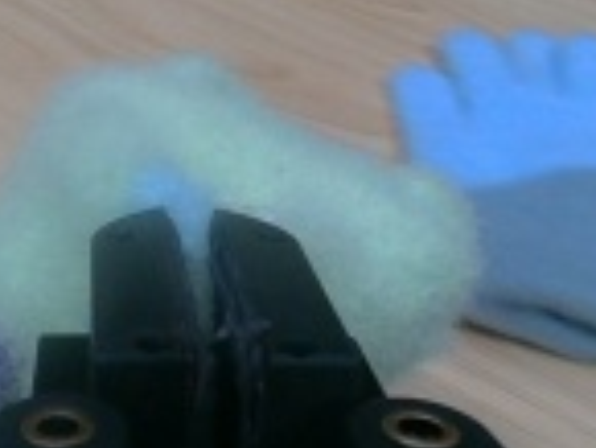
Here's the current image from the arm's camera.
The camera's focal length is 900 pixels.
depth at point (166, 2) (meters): 0.32
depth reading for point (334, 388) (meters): 0.08
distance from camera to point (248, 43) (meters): 0.31
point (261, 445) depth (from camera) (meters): 0.08
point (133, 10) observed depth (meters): 0.31
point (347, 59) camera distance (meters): 0.31
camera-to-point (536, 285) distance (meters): 0.24
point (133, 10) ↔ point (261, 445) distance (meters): 0.26
